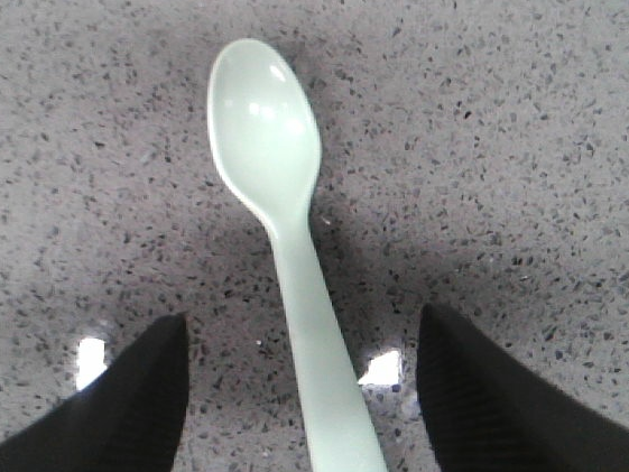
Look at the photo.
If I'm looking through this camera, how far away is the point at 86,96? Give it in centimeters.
17.9 cm.
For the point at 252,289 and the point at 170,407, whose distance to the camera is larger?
The point at 252,289.
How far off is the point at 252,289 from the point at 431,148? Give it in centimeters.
7.6 cm.
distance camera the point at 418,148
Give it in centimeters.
18.8 cm.
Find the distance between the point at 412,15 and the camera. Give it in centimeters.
18.8 cm.
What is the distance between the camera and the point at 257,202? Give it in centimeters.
17.4 cm.
